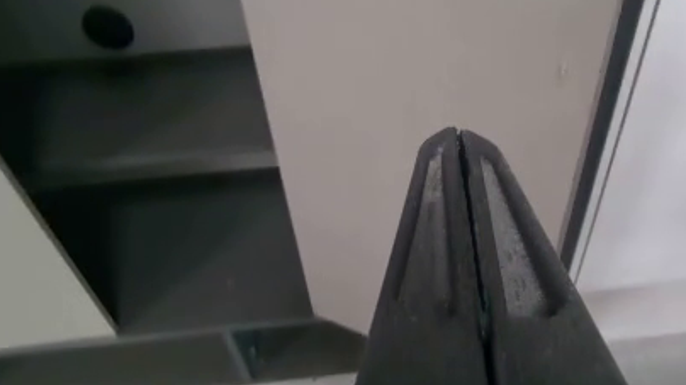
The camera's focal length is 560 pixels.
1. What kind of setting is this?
It looks like the front of a cabinet or shelving unit indoors, with grey compartments and pale panels.
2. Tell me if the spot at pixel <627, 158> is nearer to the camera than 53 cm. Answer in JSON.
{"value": true}
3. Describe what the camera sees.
Two dark, tapered gripper fingers point up into the view, pressed together. Behind them is a pale flat panel, with dark grey open shelving to its left that has a round black hole near the top. A dark vertical strip and a whitish surface are on the right.
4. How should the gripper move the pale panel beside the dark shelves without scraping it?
Press lightly on the panel near its free edge and move it slowly, keeping the fingertips from dragging across its face.
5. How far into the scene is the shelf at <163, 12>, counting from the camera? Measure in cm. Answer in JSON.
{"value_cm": 51.9}
